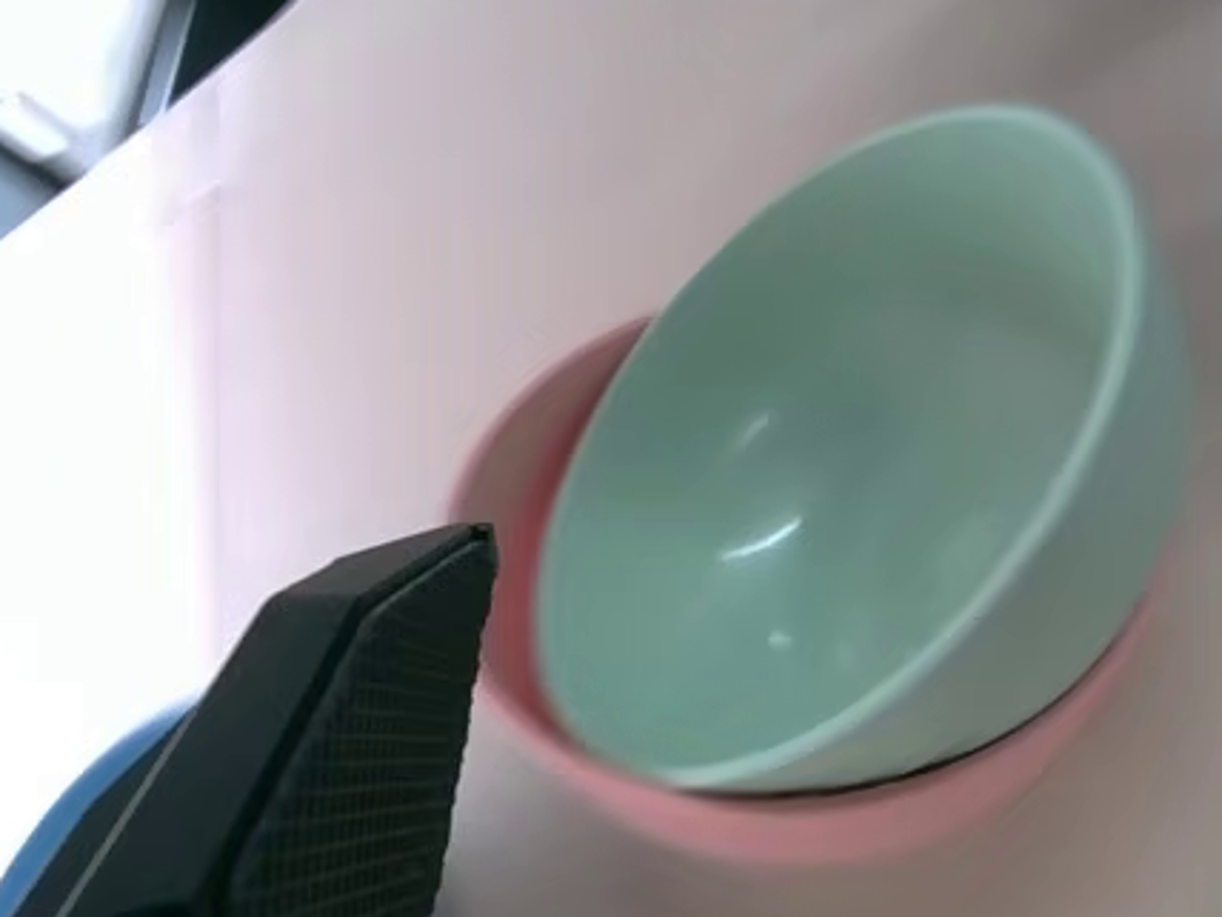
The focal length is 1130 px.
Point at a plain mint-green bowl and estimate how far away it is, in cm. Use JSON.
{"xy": [872, 489], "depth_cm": 24.0}
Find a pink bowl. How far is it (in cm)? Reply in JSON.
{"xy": [518, 467], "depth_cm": 24.1}
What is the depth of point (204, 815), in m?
0.058
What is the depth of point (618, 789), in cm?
18.3
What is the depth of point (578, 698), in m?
0.200
